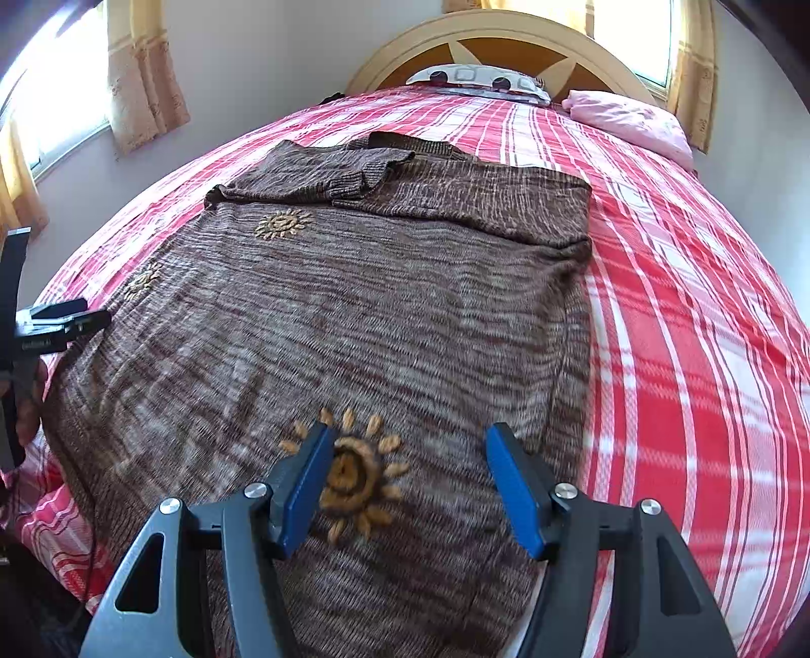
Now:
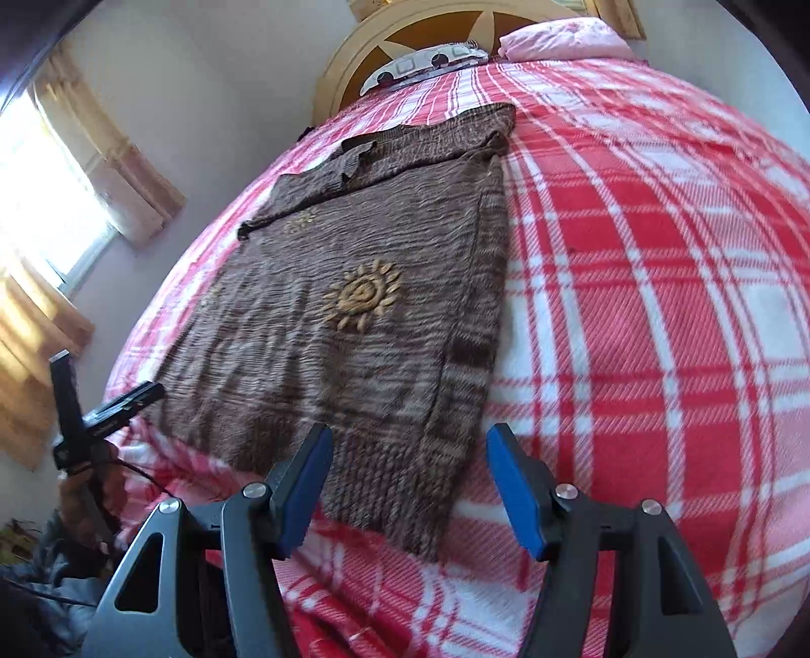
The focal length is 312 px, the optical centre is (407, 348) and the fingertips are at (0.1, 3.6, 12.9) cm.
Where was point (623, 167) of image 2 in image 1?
[709, 380]
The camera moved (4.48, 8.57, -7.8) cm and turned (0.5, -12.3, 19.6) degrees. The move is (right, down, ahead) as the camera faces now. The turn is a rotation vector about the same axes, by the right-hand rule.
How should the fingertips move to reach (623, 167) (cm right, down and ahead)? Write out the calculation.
In image 1: (709, 380)
Lens distortion: too large to triangulate
Estimated depth ≈ 16.0 cm
Right of the camera ≈ 16.0 cm
Down from the camera ≈ -13.5 cm
Offset = (right, down, depth) − fingertips = (16.0, -13.5, 16.0) − (0.1, 3.6, 12.9) = (15.9, -17.1, 3.1) cm
Is that point where the fingertips would close? no
